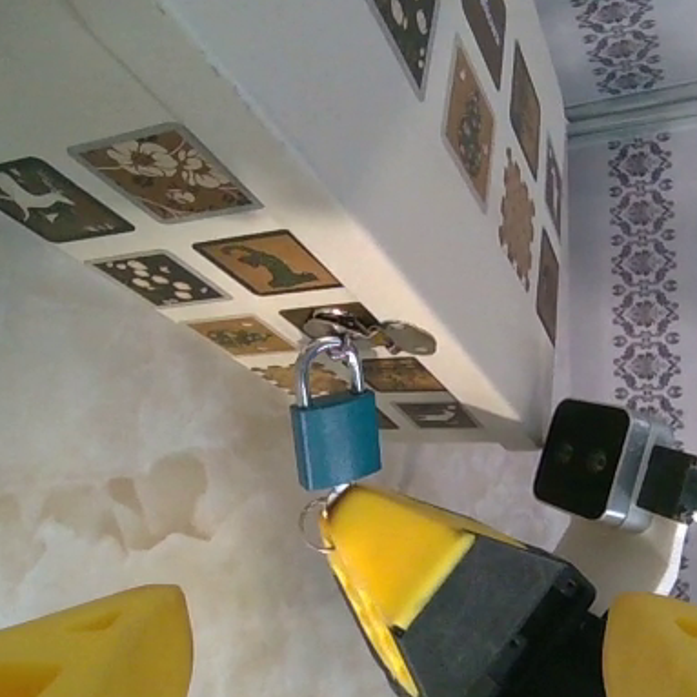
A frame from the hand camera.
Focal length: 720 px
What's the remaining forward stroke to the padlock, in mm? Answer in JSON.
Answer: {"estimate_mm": 102}
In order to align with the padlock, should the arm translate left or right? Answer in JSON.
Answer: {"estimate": "left"}
